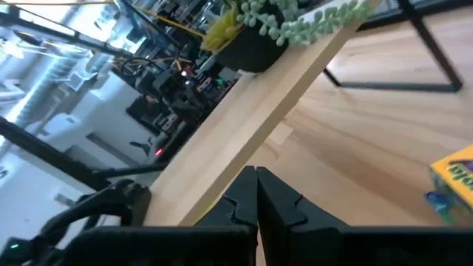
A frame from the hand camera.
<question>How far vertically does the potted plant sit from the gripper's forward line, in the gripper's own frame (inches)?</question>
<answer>2.9 inches up</answer>
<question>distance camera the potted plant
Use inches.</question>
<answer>Roughly 10.3 inches</answer>
